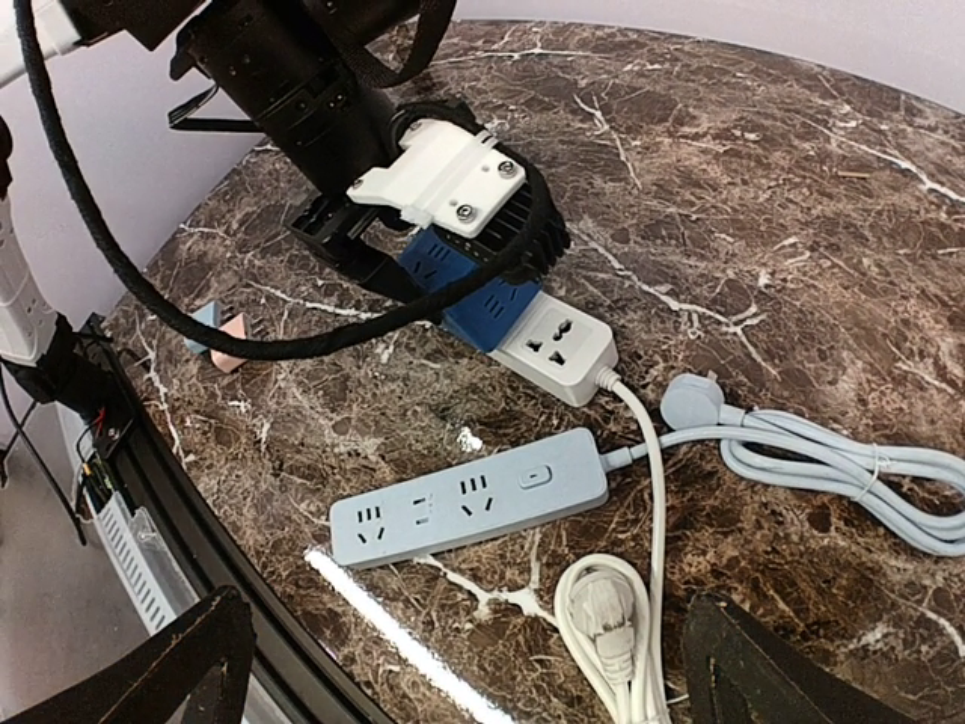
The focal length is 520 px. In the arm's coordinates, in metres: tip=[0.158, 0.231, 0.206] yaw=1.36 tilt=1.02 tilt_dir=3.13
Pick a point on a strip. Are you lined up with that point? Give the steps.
Strip: pixel (561, 352)
Going straight down, the gripper lands at: (576, 632)
Gap right in the image ≈ 0.004 m
Gap up in the image ≈ 0.159 m
Image right, in the arm's axes = (cos(yaw), sin(yaw)) = (cos(1.36), sin(1.36)) = (0.209, 0.978)
Image up, in the arm's axes = (-sin(yaw), cos(yaw)) = (-0.978, 0.209)
Move = gap right × image right + gap up × image up = 0.004 × (0.209, 0.978) + 0.159 × (-0.978, 0.209) = (-0.155, 0.037) m
New position = tip + move = (0.158, 0.231) + (-0.155, 0.037) = (0.003, 0.268) m
Length of the move = √((-0.155)² + 0.037²) = 0.159 m
Lined up (within 0.02 m)? 0.159 ≥ 0.02, so no
